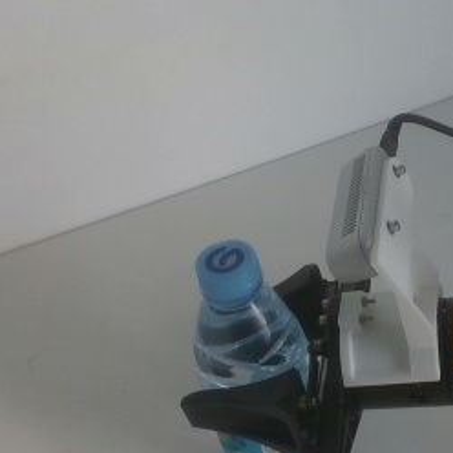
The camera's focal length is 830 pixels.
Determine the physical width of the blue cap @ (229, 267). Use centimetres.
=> Approx. 2.9 centimetres
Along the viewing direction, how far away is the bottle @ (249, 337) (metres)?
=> Approx. 0.414 metres
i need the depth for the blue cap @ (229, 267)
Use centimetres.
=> Approx. 39.8 centimetres
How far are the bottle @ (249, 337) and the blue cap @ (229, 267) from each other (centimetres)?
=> Approx. 3.8 centimetres
